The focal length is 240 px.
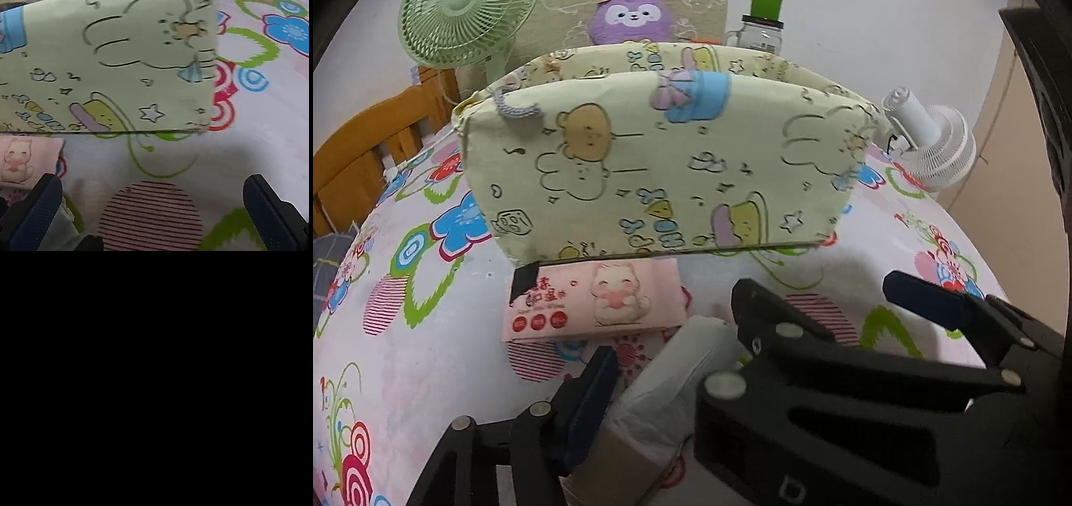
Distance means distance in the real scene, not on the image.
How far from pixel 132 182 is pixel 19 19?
0.107 metres

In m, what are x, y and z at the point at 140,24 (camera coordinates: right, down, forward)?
(-0.005, -0.040, 0.090)

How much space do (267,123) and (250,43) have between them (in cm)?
9.4

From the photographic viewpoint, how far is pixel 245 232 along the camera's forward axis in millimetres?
115

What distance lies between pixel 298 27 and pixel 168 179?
0.220 meters

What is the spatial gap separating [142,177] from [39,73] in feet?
0.272

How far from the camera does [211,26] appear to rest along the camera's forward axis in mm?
91

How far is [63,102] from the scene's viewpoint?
0.131 meters

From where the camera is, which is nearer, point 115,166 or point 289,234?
point 289,234

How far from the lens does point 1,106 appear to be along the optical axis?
0.137 metres

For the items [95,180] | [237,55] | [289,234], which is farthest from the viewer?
[237,55]

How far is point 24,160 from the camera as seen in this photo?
148 mm

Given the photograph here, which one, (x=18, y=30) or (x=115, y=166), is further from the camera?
(x=115, y=166)

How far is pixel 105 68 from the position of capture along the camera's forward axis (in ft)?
0.360

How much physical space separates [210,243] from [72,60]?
11.5 cm

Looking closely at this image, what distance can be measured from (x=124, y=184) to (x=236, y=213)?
0.067 m

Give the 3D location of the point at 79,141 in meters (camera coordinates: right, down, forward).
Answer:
(-0.052, 0.012, 0.162)

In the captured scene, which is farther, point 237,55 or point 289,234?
point 237,55

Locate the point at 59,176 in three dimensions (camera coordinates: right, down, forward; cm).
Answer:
(-6.2, 3.5, 14.9)

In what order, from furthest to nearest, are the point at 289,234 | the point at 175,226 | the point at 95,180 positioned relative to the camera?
the point at 95,180 → the point at 175,226 → the point at 289,234

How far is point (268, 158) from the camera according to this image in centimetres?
13.8

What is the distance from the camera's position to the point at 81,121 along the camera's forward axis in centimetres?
14.7

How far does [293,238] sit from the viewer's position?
0.065 m
